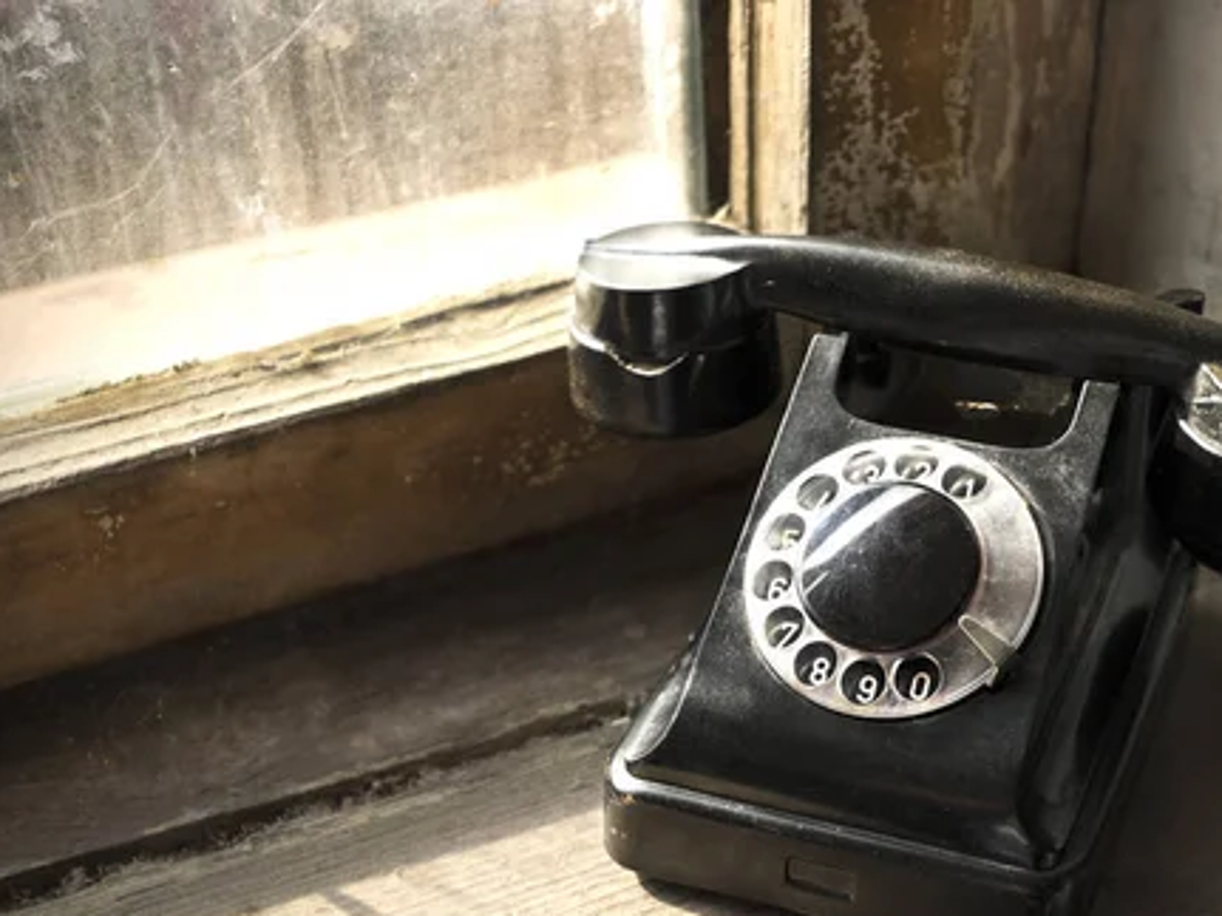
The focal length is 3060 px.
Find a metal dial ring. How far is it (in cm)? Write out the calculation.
Location: (922, 659)
Edges: (752, 642), (1036, 526)
Size in pixels = √((1036 − 752)² + (642 − 526)²) = 307 px
Actual size ≈ 8.2 cm
Depth = focal length × actual size / size in pixels = 3060 × 8.2 / 307 = 81.7 cm
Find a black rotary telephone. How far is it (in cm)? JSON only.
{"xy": [1013, 599], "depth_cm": 81.9}
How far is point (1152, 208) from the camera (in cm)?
99.9
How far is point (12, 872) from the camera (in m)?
0.874
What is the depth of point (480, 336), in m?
0.964
